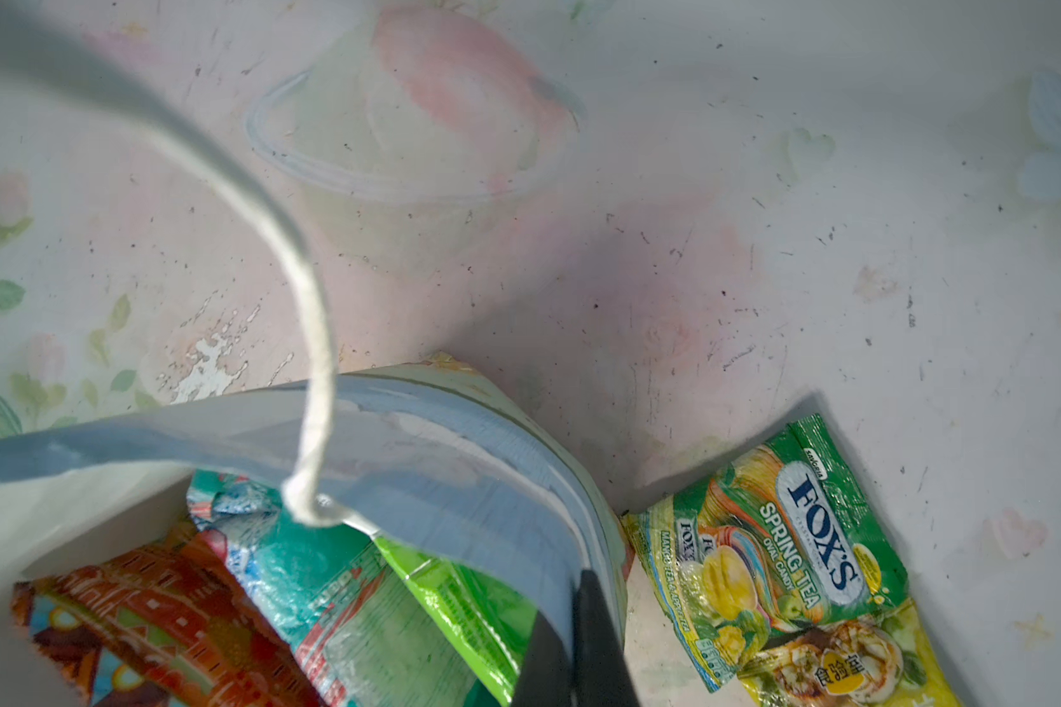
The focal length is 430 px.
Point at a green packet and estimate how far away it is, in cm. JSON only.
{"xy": [766, 557], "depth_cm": 29.0}
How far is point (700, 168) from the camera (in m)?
0.320
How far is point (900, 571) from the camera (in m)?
0.299
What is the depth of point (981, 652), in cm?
31.1
